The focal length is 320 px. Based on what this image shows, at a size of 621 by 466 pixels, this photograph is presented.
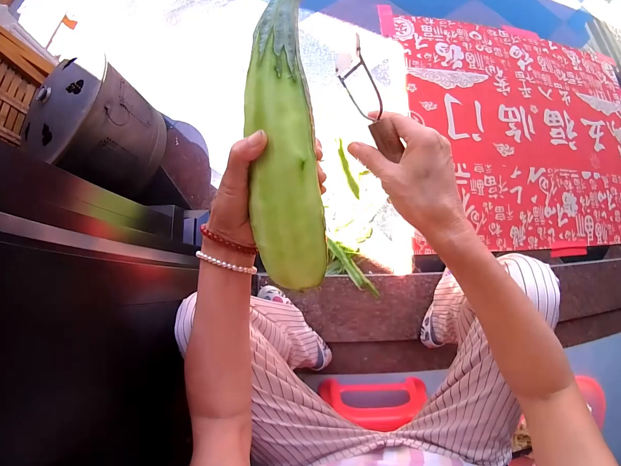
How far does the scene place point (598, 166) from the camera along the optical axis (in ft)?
2.391

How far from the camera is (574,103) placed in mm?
765

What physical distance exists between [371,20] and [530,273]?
0.963 m

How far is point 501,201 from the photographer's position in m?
0.746

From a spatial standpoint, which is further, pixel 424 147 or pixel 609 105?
pixel 609 105

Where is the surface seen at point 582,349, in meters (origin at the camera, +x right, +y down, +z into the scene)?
(0.799, 0.373, 0.655)

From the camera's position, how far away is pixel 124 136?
0.684 meters

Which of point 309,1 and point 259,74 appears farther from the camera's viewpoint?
point 309,1

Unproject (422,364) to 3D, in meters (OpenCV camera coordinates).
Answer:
(0.266, 0.331, 0.710)

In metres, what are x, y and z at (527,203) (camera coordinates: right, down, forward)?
(0.597, -0.078, 0.739)

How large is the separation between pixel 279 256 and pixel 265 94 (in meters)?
0.131

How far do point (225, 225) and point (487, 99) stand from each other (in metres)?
0.884

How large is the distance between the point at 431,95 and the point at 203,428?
0.928 metres

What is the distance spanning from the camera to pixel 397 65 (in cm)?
84.0

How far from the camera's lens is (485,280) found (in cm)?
22.9

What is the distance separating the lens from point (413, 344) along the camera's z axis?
711 mm

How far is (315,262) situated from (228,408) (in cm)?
17.5

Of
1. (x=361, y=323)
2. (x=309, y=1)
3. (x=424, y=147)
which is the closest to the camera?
(x=424, y=147)

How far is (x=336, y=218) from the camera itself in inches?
30.68

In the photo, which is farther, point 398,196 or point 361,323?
point 361,323

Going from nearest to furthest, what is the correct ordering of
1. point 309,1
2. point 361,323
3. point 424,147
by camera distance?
point 424,147
point 361,323
point 309,1

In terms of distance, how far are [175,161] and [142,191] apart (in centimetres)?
13.8

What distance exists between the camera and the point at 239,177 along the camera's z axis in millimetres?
251
